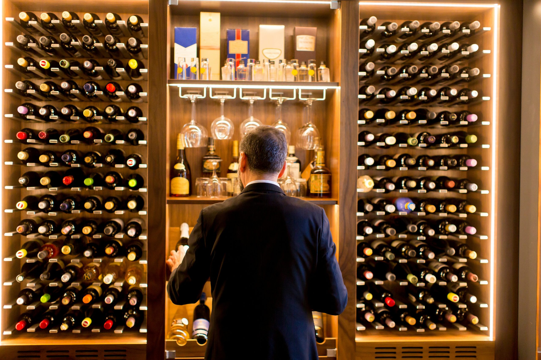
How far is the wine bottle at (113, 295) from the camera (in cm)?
219.1
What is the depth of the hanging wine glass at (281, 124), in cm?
232.8
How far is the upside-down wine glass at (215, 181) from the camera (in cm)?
236.1
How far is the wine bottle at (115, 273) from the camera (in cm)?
242.4
